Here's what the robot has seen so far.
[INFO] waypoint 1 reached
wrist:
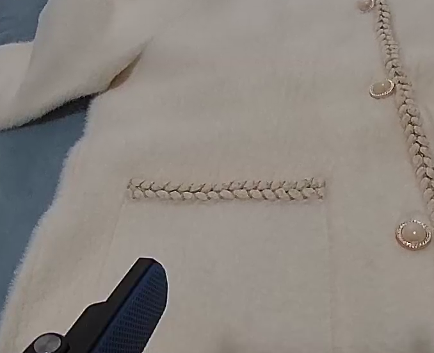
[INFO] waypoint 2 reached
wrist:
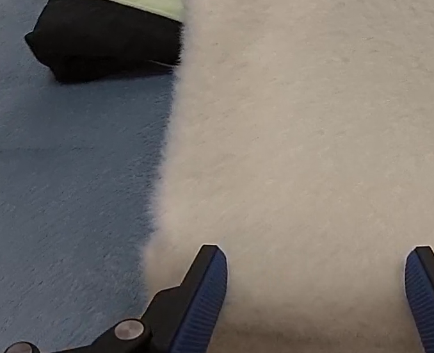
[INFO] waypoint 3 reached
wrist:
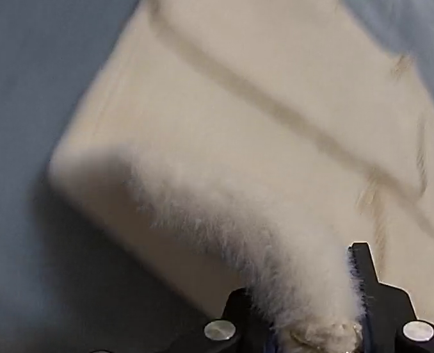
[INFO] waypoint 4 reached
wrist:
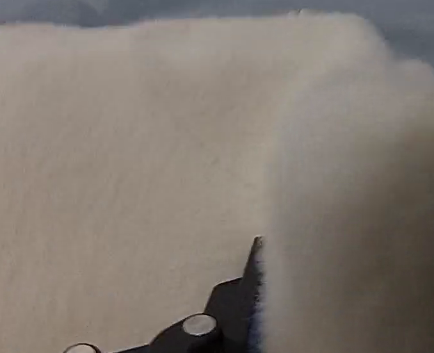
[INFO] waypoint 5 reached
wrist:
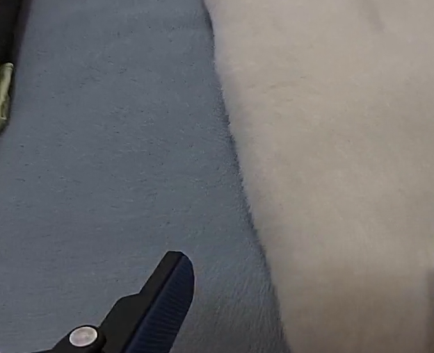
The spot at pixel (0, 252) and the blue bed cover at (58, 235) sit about 40 millimetres from each other.
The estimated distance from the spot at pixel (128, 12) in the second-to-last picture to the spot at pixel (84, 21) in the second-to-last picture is 61 millimetres.
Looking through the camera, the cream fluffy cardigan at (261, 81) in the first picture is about 319 millimetres away.
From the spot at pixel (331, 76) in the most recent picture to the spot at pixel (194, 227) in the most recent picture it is 102 millimetres.
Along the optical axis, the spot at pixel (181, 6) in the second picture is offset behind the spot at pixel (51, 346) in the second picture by 52 millimetres.
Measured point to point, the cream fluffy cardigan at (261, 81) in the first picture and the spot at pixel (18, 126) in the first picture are 269 millimetres apart.
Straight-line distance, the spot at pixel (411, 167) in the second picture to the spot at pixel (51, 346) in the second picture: 153 millimetres.
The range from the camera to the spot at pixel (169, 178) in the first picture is 287 millimetres.
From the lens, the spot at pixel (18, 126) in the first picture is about 396 millimetres away.
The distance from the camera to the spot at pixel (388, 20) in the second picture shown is 146 millimetres.
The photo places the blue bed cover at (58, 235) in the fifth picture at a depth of 207 millimetres.
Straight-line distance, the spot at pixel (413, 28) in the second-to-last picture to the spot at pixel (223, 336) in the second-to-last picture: 307 millimetres.
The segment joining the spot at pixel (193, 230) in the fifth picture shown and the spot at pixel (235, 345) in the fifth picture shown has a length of 61 millimetres.
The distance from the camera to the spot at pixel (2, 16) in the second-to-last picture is 578 millimetres.
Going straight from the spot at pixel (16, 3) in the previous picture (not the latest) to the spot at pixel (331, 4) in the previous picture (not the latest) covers 571 millimetres.
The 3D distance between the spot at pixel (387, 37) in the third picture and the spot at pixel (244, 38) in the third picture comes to 357 millimetres.
